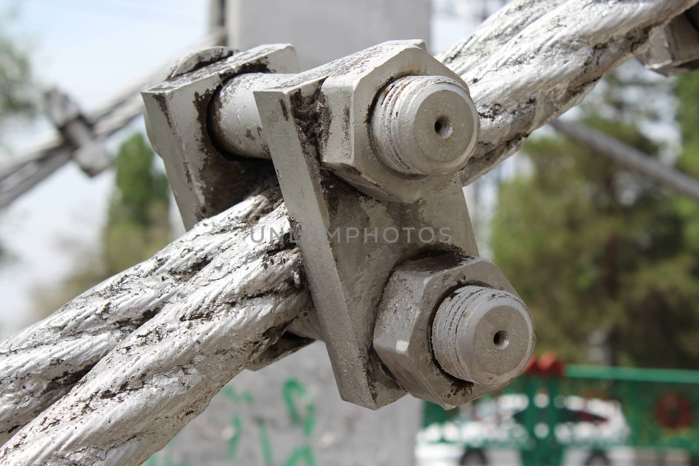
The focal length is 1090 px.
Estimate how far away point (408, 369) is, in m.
0.456
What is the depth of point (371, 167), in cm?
43.2
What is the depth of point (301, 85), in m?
0.440
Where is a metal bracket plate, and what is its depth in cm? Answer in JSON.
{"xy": [349, 212], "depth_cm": 45.8}
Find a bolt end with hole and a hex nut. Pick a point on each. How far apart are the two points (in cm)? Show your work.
Bolt end with hole: at (425, 125), depth ≈ 42.1 cm
Hex nut: at (358, 116), depth ≈ 42.5 cm
Offset across the image ≈ 2.6 cm
Depth offset = 42.5 − 42.1 = 0.4 cm
Straight-line distance = √(offset across the image² + depth offset²) = √(2.6² + 0.4²) = 2.6 cm
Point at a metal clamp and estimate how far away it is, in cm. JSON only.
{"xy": [365, 211], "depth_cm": 46.3}
